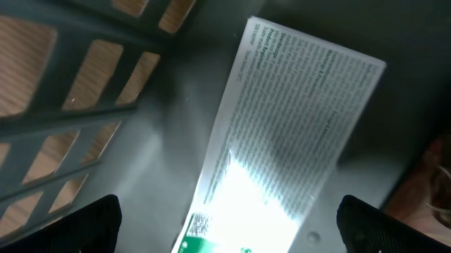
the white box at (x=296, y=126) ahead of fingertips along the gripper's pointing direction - 1.2 inches
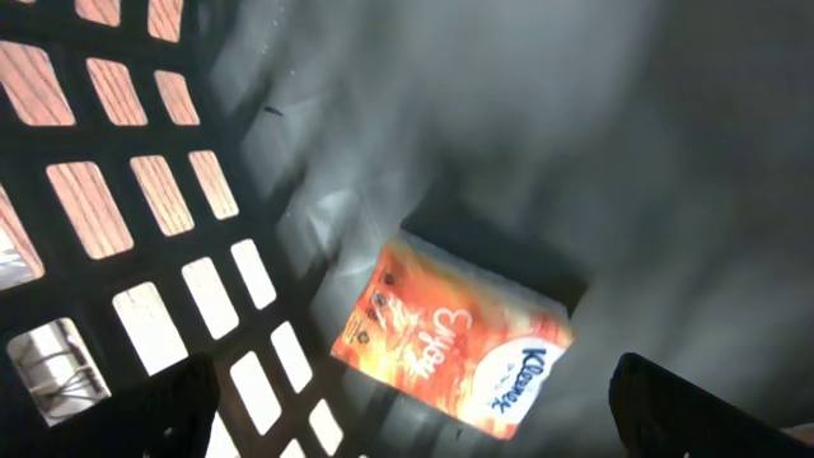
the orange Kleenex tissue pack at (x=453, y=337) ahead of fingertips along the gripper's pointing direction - 1.6 inches
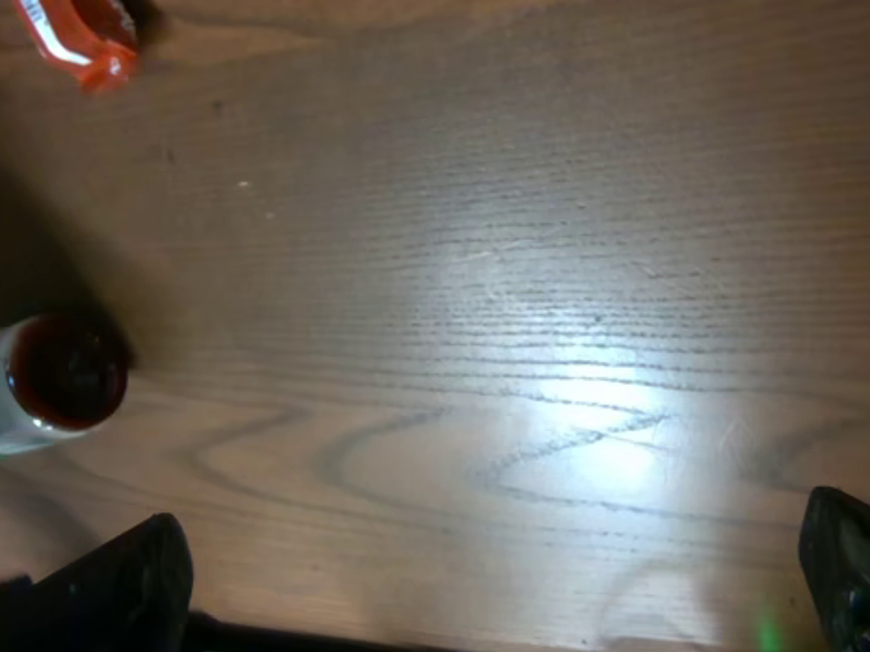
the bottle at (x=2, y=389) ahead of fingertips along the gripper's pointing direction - 7.0 inches
